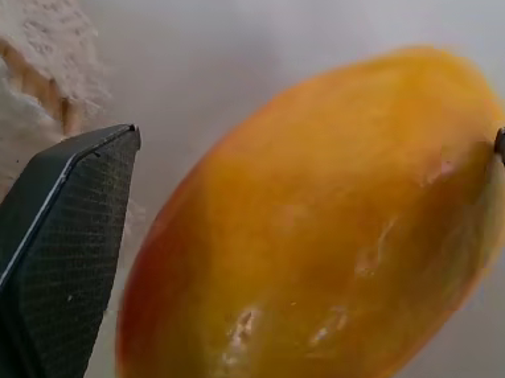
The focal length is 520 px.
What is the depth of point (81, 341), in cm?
7.0
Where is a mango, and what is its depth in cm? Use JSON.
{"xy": [341, 222], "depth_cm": 8.2}
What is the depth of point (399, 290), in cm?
8.3
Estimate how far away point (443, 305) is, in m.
0.09
